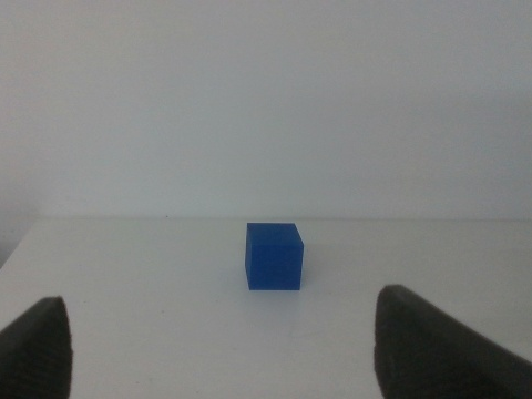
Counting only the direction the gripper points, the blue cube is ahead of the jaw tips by 13 inches.
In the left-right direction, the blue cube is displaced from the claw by 2 inches right.
